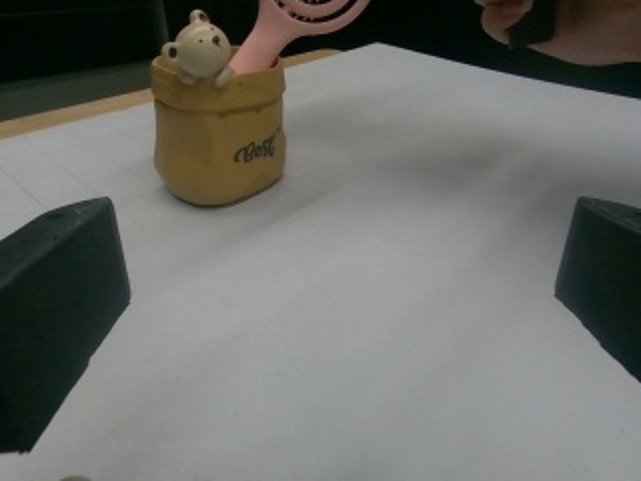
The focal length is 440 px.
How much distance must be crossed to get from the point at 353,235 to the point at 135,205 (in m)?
0.14

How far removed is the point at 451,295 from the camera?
0.21m

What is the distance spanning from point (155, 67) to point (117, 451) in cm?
19.1

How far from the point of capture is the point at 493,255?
0.24 metres

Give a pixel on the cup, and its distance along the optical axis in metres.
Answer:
(217, 141), 0.245 metres

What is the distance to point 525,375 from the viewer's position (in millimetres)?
175

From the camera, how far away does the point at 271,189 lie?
0.958 feet

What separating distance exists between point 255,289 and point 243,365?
0.04 metres

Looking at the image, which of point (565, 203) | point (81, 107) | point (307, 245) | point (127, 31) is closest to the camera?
point (307, 245)

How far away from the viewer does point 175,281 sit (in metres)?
0.21

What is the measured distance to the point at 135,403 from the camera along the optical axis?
15.8 cm

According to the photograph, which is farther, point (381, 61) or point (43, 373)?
point (381, 61)

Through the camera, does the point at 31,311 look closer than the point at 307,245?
Yes

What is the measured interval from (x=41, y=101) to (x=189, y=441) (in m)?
1.75

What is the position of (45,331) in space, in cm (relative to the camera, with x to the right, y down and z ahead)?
(-4.1, 1.3, 6.4)

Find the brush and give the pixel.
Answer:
[311,15]

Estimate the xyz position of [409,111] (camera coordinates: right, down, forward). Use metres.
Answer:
(0.088, -0.128, 0.430)

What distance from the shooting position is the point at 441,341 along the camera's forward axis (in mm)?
189

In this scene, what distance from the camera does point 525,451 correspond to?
0.15m
